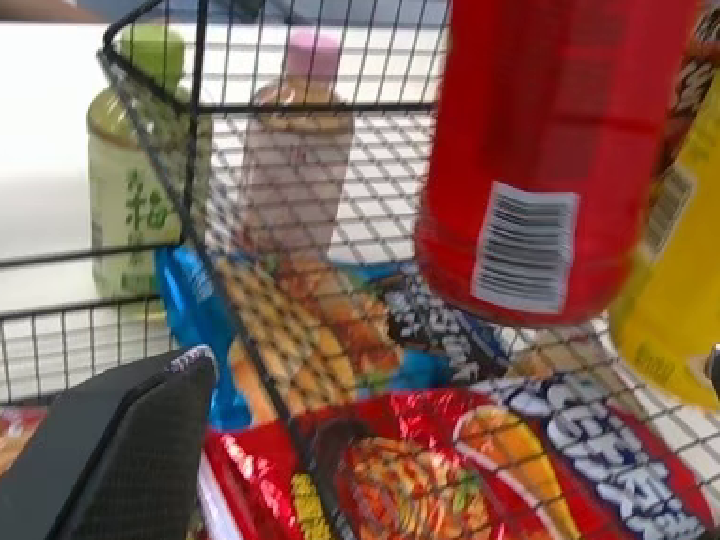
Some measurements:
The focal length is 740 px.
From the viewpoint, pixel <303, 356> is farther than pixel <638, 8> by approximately 6.4 in.
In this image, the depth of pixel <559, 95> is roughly 6.0 in.
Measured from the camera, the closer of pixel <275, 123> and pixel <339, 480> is pixel <339, 480>.
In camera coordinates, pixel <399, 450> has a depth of 10.7 in.
